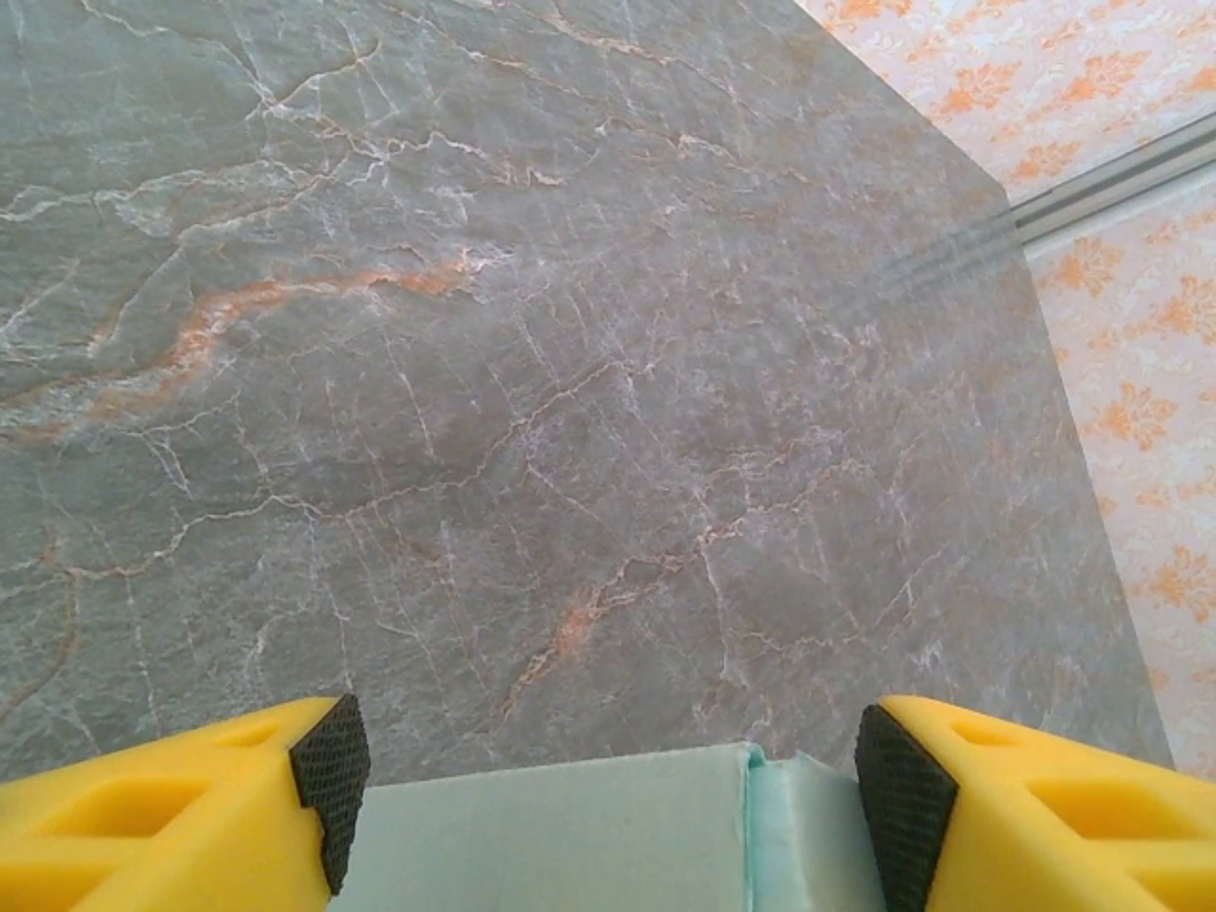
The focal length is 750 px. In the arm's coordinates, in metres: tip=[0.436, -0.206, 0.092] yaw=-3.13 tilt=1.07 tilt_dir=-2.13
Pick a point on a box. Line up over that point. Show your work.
Box: at (570, 836)
Going straight down, the gripper lands at: (591, 734)
Offset right in the picture: about -0.001 m
Offset up in the picture: about -0.012 m
Picture right, in the arm's axes = (cos(yaw), sin(yaw)) = (cos(-3.13), sin(-3.13)) = (-1.000, -0.012)
Picture up, in the arm's axes = (-sin(yaw), cos(yaw)) = (0.012, -1.000)
Move = offset right * picture right + offset up * picture up = -0.001 * (-1.000, -0.012) + (-0.012) * (0.012, -1.000) = (0.001, 0.012) m
New position = tip + move = (0.436, -0.206) + (0.001, 0.012) = (0.437, -0.194) m
Length of the move = sqrt(0.001^2 + 0.012^2) = 0.012 m
Lined up before the move (within 0.02 m)? 0.012 < 0.02, so yes
